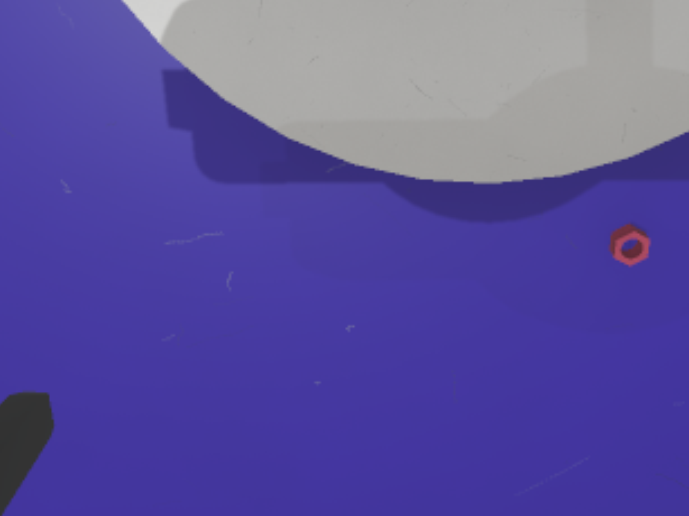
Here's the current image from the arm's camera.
Q: the depth at the nut seen at (636, 250)?
A: Estimated at 22.2 centimetres.
Q: the depth at the surface at (247, 317)?
A: Estimated at 23.8 centimetres.
Q: the depth at the surface at (265, 12)?
A: Estimated at 18.3 centimetres.
